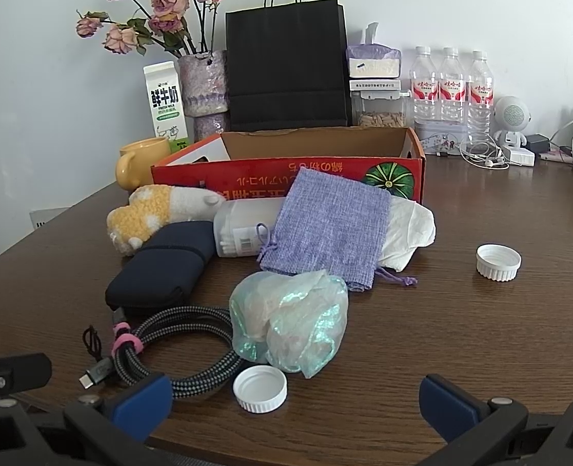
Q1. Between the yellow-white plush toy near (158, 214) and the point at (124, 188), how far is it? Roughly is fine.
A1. 27 centimetres

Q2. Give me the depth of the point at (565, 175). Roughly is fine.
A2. 58 centimetres

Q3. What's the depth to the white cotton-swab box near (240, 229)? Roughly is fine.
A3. 34 centimetres

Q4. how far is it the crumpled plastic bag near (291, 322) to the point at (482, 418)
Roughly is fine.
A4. 13 centimetres

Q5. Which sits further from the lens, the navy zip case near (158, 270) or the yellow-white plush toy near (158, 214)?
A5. The yellow-white plush toy

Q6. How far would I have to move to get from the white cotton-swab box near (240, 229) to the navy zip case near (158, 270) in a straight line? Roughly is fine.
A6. 8 centimetres

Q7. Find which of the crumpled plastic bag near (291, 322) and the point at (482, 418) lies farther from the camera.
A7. The crumpled plastic bag near (291, 322)

